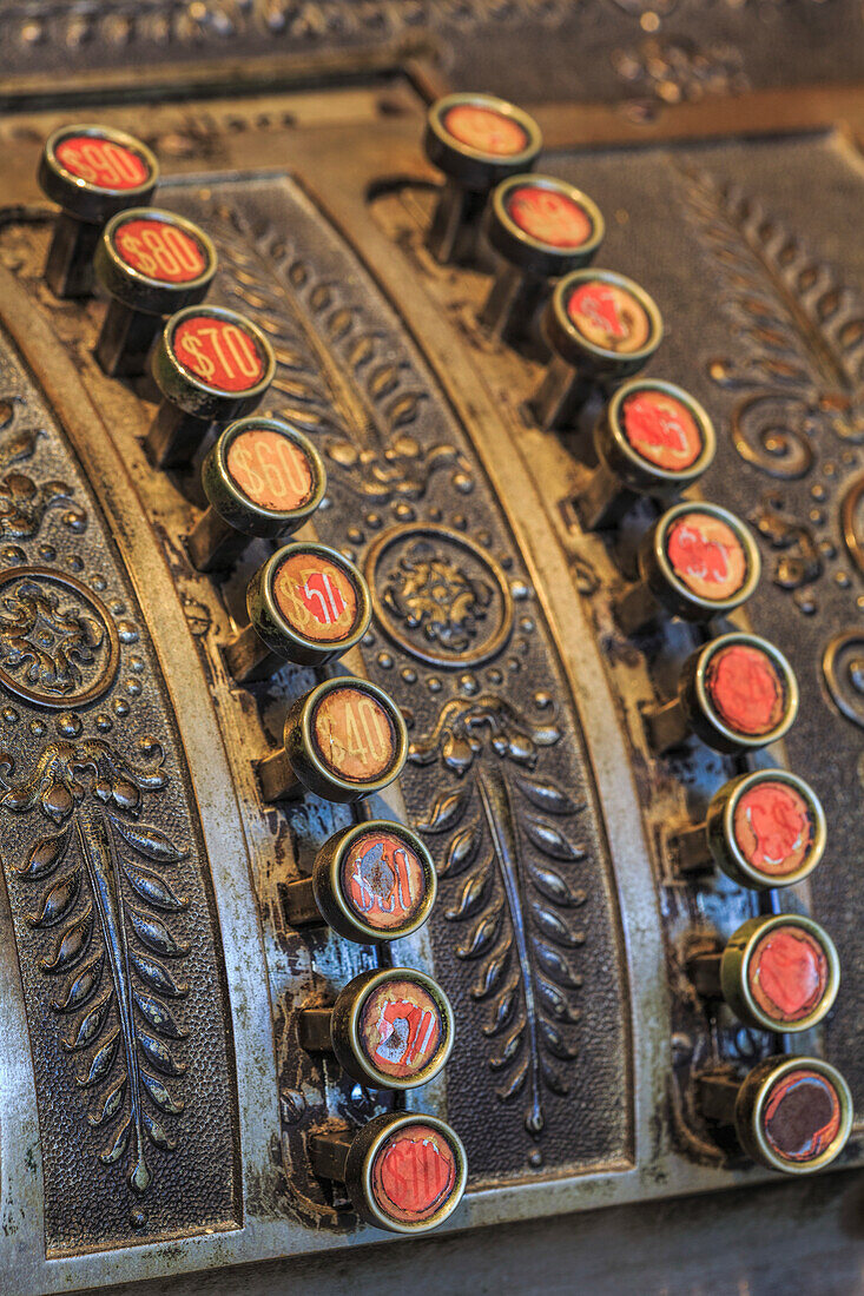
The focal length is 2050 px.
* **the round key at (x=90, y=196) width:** 1.9 cm
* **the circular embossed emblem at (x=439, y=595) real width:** 2.9 cm
